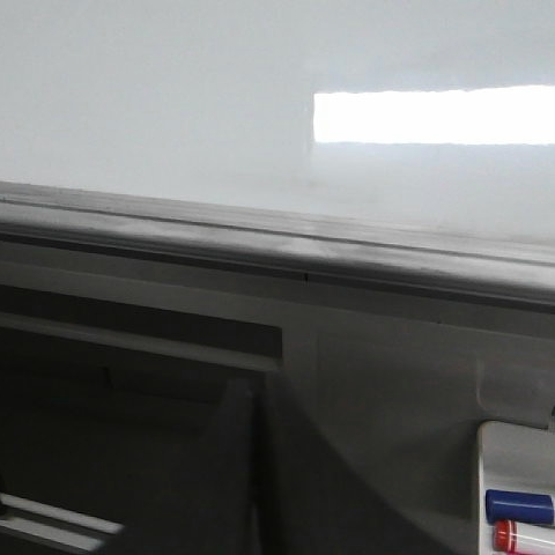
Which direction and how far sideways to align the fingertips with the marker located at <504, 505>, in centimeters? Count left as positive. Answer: -13.2
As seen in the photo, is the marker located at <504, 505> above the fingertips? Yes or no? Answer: No
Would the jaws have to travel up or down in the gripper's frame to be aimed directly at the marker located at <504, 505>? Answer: down
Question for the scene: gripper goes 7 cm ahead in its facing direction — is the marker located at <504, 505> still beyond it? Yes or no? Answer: Yes
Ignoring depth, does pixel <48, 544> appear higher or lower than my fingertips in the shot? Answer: Lower
